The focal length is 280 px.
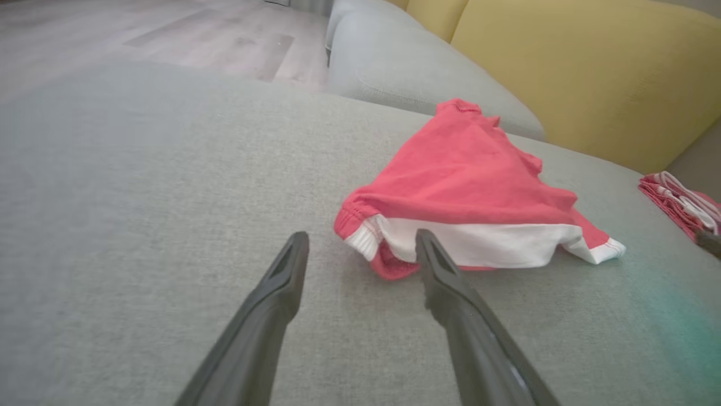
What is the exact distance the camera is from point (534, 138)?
0.71 m

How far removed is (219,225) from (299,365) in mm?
102

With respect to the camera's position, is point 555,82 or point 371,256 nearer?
point 371,256

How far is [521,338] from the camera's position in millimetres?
179

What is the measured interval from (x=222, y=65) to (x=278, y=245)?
1.52 metres

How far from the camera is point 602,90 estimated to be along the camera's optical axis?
2.081ft

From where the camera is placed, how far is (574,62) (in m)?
0.72

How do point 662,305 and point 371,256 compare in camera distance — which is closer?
point 371,256

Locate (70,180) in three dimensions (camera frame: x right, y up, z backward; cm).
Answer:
(-19.9, 2.4, -17.9)

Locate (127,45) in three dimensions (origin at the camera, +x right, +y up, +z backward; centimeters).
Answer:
(-112.4, 82.0, -126.4)

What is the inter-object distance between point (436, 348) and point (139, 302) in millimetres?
165

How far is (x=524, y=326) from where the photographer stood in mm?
185

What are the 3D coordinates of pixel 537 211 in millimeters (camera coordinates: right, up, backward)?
(119, 2, -182)

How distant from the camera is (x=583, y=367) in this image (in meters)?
0.18

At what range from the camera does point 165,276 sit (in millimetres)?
151

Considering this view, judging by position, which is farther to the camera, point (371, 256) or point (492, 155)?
point (492, 155)

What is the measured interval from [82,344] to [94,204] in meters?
0.09

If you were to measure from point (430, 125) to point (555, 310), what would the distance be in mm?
187

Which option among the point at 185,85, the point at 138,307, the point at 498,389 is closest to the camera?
the point at 498,389

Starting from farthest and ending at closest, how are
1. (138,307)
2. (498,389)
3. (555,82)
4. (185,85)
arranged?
(555,82), (185,85), (138,307), (498,389)

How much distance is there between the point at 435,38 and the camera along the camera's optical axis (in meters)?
1.23

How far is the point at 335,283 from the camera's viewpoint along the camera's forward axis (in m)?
0.17

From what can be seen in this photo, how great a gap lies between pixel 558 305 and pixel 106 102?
440 mm
